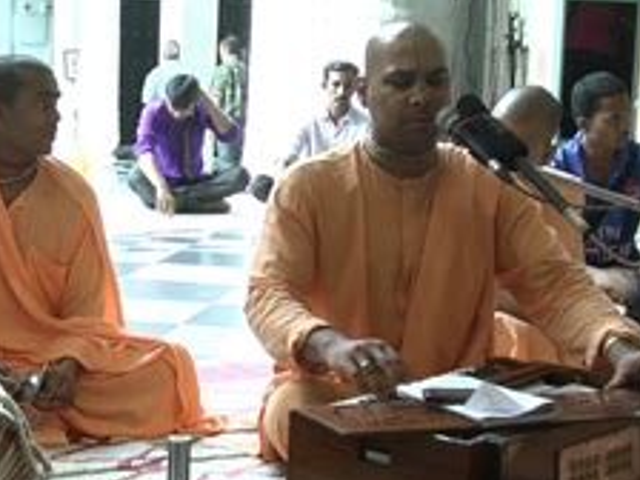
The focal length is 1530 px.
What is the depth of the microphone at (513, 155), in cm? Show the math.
Opposite edges: (453, 104), (581, 232)
Real span across the line of sight ≈ 30.2 cm
Apparent span = sqrt((581 - 453)^2 + (232 - 104)^2) = 181 px
Distance = focal length * real span / apparent span = 1530 * 30.2 / 181 = 255.3 cm
